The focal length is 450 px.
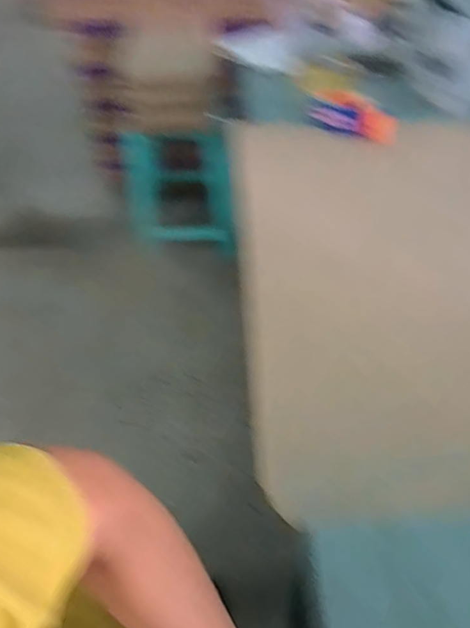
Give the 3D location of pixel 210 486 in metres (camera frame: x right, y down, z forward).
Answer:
(-0.071, 0.505, 1.359)

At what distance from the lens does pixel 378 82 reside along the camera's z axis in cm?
115.3

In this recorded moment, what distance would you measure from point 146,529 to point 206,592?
0.061 metres

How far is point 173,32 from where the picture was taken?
1.592 metres

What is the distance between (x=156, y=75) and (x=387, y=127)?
45.93 inches

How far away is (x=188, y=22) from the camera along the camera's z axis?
155.3 centimetres

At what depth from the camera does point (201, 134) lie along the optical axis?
1665 mm

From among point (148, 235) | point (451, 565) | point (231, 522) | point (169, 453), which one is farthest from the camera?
point (148, 235)

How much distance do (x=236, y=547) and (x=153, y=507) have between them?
1.055 metres

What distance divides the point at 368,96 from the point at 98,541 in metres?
1.204

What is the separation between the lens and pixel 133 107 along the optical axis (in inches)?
70.74

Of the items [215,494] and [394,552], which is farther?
[215,494]

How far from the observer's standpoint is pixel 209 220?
1711 mm

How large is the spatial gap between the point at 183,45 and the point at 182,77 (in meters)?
0.109

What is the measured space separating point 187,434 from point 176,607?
3.934 feet

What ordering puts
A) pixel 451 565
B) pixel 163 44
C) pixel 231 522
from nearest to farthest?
pixel 451 565
pixel 231 522
pixel 163 44

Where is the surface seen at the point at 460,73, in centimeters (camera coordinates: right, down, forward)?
(51.7, -55.3, 100.3)

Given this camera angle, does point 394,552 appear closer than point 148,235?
Yes

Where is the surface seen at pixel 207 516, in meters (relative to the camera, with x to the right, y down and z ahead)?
(-0.077, 0.573, 1.312)

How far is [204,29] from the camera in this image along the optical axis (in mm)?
1529

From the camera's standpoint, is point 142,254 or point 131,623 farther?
point 142,254

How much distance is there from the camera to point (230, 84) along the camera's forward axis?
1.461 metres

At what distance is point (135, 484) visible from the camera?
0.299 meters
